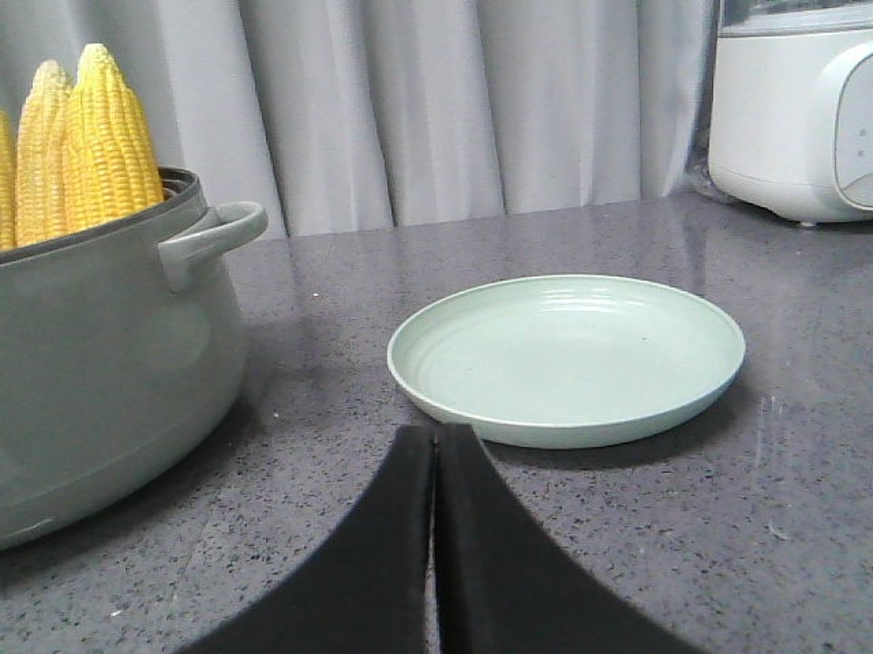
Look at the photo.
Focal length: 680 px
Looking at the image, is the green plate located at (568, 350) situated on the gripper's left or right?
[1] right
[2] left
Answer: 1
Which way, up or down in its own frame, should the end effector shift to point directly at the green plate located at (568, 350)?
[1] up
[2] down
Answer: 2
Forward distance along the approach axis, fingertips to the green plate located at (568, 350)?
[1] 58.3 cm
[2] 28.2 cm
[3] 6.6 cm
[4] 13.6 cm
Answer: 2
